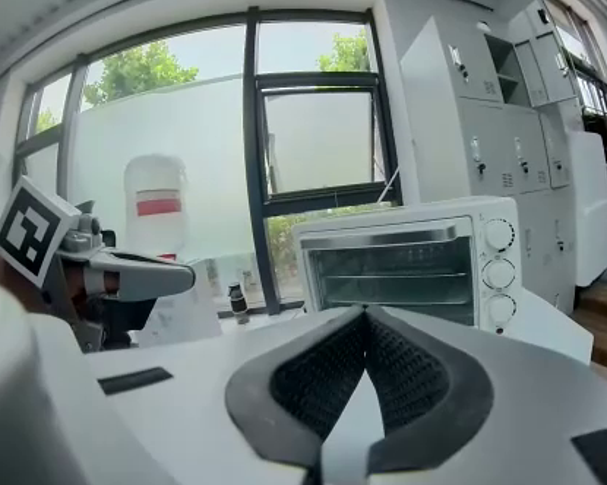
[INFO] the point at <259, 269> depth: 4.6 feet.
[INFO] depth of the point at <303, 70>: 4.1 feet.
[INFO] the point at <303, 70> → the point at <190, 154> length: 3.1 feet.
